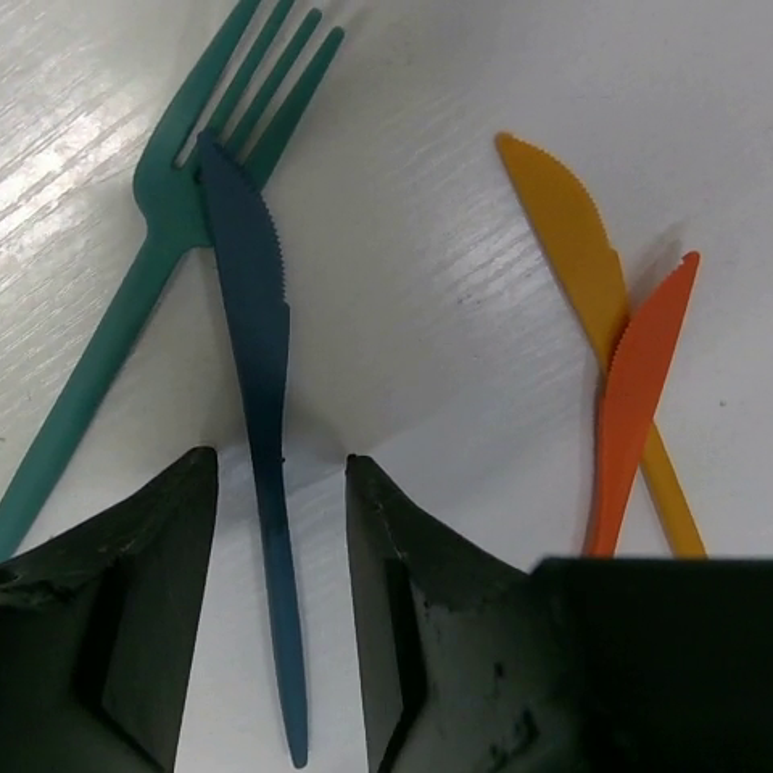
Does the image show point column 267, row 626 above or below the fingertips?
Below.
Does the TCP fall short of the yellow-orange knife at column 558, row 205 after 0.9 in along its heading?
Yes.
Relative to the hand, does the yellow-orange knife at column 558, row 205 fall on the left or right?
Right.
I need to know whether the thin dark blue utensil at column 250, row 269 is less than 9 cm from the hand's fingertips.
Yes.
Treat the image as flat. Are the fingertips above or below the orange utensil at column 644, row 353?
Below.
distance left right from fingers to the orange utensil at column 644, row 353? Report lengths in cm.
Right: 8.7 cm.
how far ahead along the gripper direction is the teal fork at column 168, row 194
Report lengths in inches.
0.9 in.
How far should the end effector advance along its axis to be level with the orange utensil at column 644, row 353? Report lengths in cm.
2.1 cm.
